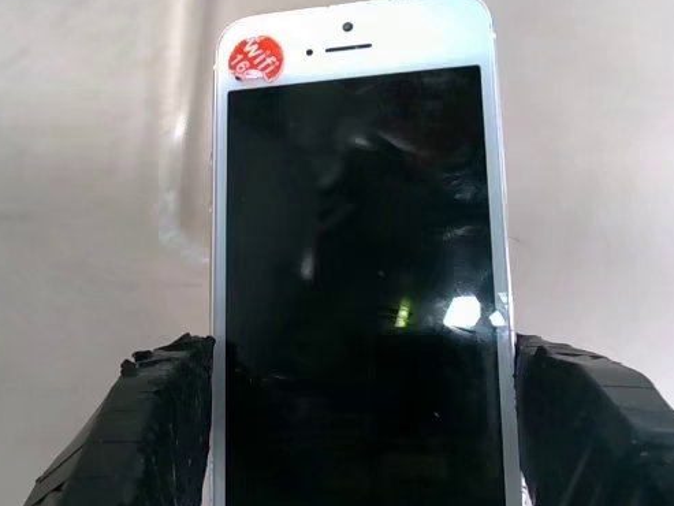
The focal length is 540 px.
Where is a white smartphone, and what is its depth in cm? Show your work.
Location: (358, 313)
Edges: (212, 316), (511, 316)
Apparent size = 511 − 212 = 299 px
Physical size ≈ 5.3 cm
Distance = focal length × physical size / apparent size = 540 × 5.3 / 299 = 9.6 cm
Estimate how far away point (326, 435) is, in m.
0.093
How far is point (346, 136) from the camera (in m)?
0.102
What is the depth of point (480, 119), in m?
0.099
